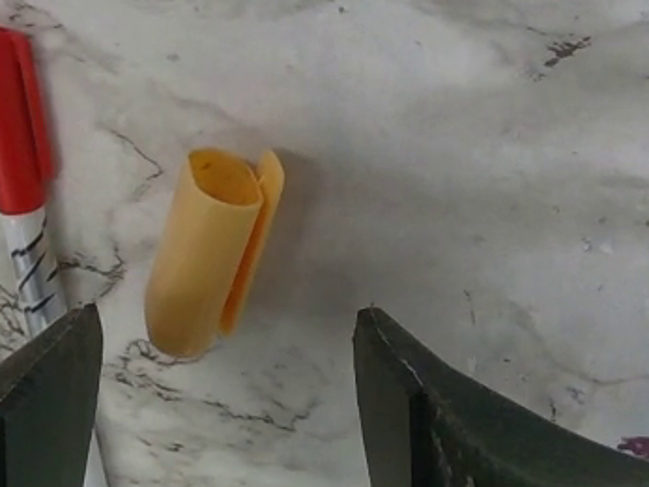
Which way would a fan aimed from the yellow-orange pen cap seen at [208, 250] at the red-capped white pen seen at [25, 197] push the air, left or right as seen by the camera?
left
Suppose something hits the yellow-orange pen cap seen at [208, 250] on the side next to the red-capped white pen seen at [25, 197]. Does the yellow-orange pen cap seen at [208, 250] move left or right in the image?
right
